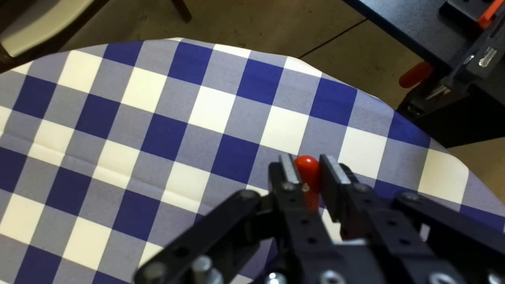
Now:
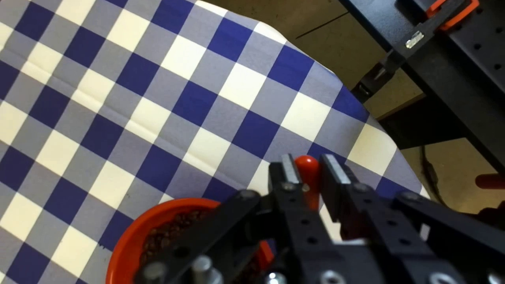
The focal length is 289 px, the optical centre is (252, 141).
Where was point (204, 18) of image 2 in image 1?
[227, 63]
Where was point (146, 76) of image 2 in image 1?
[174, 137]
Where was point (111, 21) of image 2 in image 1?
[123, 82]
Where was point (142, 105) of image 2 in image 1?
[175, 170]
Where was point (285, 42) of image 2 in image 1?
[320, 74]
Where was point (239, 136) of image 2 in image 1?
hidden
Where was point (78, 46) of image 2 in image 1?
[90, 117]
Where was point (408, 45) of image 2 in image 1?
[481, 64]
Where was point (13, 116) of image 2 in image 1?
[27, 209]
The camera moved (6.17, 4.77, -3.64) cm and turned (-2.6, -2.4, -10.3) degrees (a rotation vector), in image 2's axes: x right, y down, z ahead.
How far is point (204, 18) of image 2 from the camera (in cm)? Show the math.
Same point in image 1: (227, 63)
Lens distortion: small
Corrected for the turn = (227, 63) rotated by (2.6, 2.4, 10.3) degrees = (255, 47)
Disparity in x = 255 - 204 = 51 px
Pixels from centre = 255 - 252 = 3 px
Depth = (focal length * move right - pixels from centre * move ahead) / disparity = (289 * 6.17 - 3 * (-3.64)) / 51 = (1783.13 - (-10.92)) / 51 = 1794.05 / 51 = 35.2 cm
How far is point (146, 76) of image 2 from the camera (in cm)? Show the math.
Same point in image 1: (174, 137)
Lens distortion: small
Corrected for the turn = (174, 137) rotated by (2.6, 2.4, 10.3) degrees = (190, 111)
Disparity in x = 190 - 146 = 44 px
Pixels from centre = 190 - 252 = -62 px
Depth = (focal length * move right - pixels from centre * move ahead) / disparity = (289 * 6.17 - (-62) * (-3.64)) / 44 = (1783.13 - 225.68) / 44 = 1557.45 / 44 = 35.4 cm
